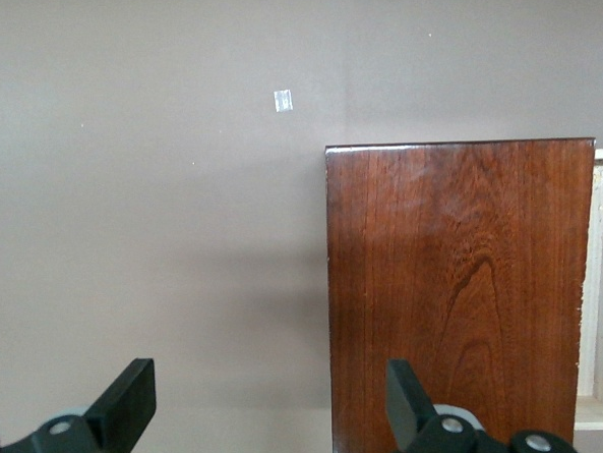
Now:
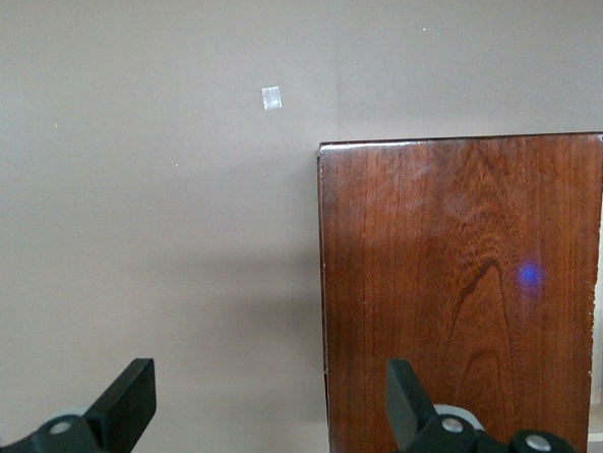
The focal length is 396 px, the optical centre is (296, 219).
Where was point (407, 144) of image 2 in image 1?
[406, 147]
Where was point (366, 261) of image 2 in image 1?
[367, 255]
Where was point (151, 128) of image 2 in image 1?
[169, 129]
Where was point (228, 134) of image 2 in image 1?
[241, 135]
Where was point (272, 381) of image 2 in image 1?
[280, 368]
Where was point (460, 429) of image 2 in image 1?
on the gripper
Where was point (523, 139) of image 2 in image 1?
[516, 144]
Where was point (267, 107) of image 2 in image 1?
[279, 109]
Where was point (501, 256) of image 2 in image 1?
[494, 253]
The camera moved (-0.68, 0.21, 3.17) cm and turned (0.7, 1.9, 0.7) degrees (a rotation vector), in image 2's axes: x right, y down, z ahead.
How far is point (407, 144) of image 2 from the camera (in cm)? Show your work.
Same point in image 1: (406, 147)
Lens distortion: small
With the camera's turn undone = (406, 147) rotated by (-0.7, -1.9, -0.7) degrees = (391, 151)
Disparity in x = 391 - 407 = -16 px
Pixels from centre = 391 - 296 = 95 px
Depth = (focal length × move right - pixels from centre × move ahead) / disparity = (396 × (-0.68) - 95 × 3.17) / (-16) = (-269.28 - 301.15) / (-16) = -570.43 / (-16) = 35.7 cm
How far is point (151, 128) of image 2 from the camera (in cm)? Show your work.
Same point in image 1: (169, 129)
Lens distortion: small
With the camera's turn undone = (169, 129) rotated by (-0.7, -1.9, -0.7) degrees = (154, 135)
Disparity in y = 135 - 128 = 7 px, too small to triangulate
Estimated depth ≈ 56.1 cm
